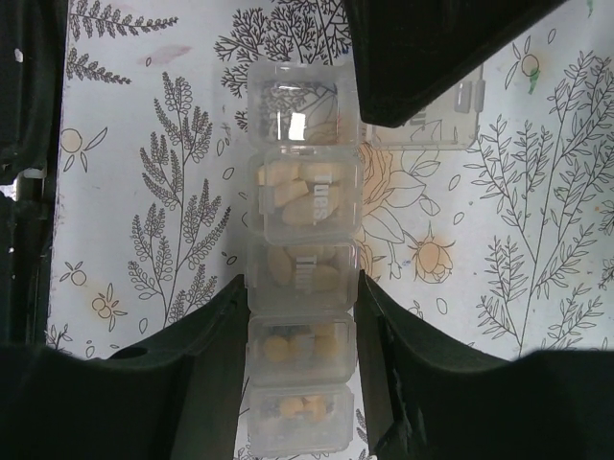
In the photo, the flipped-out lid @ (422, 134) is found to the right of the gripper.
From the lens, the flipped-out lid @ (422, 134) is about 153 millimetres away.
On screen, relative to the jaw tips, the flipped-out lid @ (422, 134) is higher.
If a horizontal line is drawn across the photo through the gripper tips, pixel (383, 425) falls below it.
